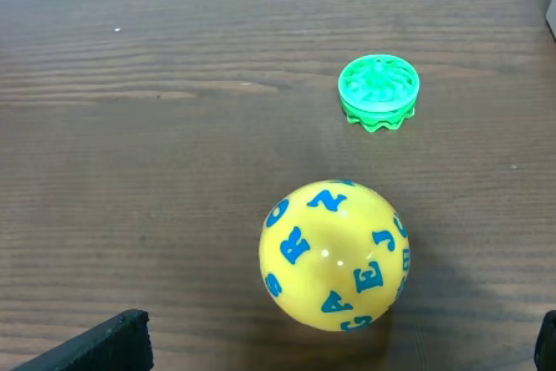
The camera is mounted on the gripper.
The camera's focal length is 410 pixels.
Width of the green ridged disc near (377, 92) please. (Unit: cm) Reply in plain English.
In reality, the green ridged disc near (377, 92) is 4.9 centimeters wide.

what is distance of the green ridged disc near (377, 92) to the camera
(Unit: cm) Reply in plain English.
From the lens, the green ridged disc near (377, 92) is about 25.6 centimeters away.

